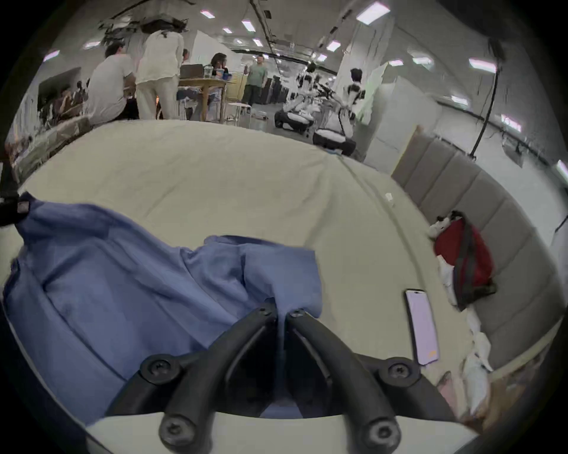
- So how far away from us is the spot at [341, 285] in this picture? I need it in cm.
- 23.9 cm
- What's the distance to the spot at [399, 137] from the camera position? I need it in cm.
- 213.0 cm
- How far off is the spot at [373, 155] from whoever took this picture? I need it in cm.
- 248.5 cm
